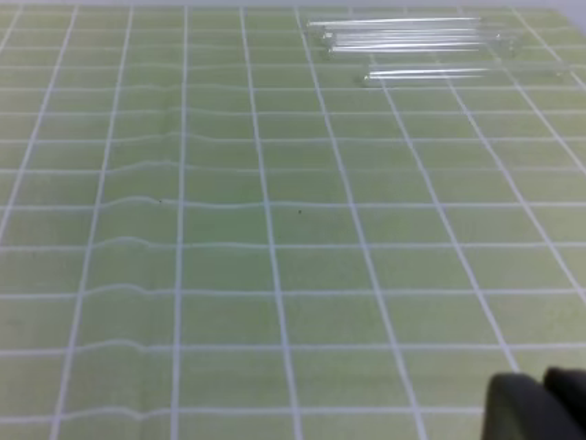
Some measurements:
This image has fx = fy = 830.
Verify: the spot at [403, 26] has smaller depth from the camera than the spot at [330, 76]. Write 1 for yes and 0 for no. 0
does the spot at [550, 172] sit closer to the lens than the spot at [318, 249] does
Write 1 for yes and 0 for no. 0
how far is it the spot at [365, 128] to the spot at [336, 32]
I need it in centimetres. 17.1 cm
Does the spot at [365, 128] or the spot at [336, 32] sit farther from the camera? The spot at [336, 32]
Distance of the spot at [22, 426] from the lens? I need it in centimetres. 30.7 cm
